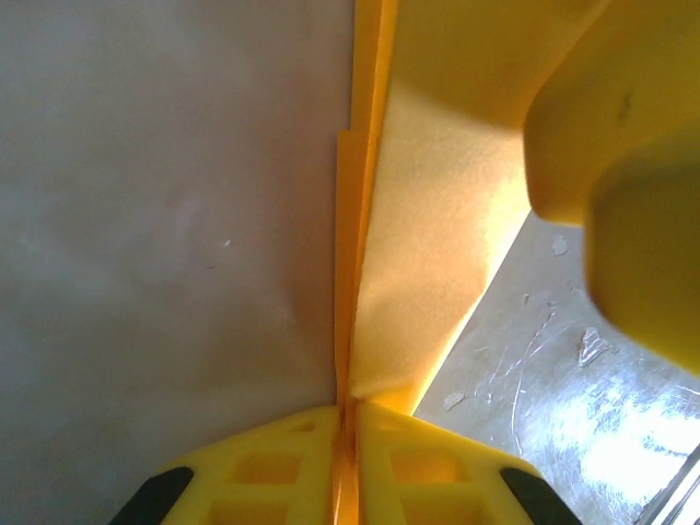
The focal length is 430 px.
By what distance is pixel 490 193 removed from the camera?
9.6 centimetres

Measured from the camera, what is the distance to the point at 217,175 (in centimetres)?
7.2

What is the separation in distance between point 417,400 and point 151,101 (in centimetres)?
8.3

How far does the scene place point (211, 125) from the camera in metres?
0.070

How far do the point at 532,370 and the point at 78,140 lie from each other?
0.125 meters

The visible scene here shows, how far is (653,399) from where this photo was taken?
0.175 metres

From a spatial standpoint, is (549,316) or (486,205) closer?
(486,205)

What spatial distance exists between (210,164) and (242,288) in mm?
22

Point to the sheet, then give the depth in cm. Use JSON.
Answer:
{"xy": [427, 253], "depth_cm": 9.2}

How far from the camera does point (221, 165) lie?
0.072 meters

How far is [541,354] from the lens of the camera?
129 millimetres

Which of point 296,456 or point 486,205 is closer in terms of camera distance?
point 296,456

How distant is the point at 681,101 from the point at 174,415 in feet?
0.271

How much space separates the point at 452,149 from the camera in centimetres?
8.8

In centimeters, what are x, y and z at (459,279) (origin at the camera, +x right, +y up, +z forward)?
(2.7, -0.3, 9.9)

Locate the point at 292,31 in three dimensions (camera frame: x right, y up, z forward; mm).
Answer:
(-9, 41, 75)

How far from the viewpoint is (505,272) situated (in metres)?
0.114

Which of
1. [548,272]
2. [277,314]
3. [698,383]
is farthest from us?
[698,383]
